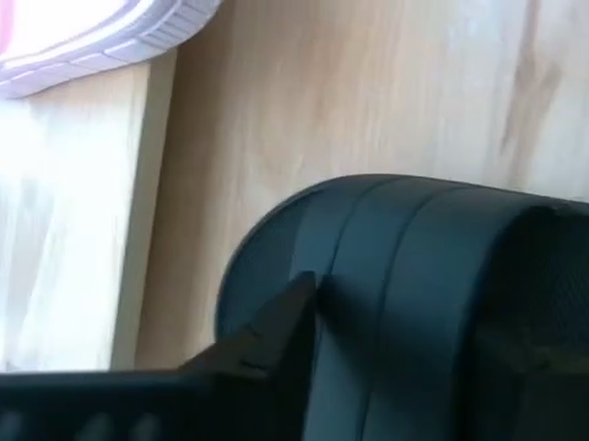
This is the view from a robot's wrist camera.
### In the wrist-mounted camera's picture, how far above or below the tool's aim does the pink slide at column 34, row 55 appear (cm)? Number only. Count up as positive.
6.6

### Which direction and how far sideways to align the fingertips with the pink slide at column 34, row 55 (cm)? Number only. Count right as positive.
-14.1

### How far forward must the end effector still travel before its fingertips draw even with the pink slide at column 34, row 55 (cm)? Number only.
8.8

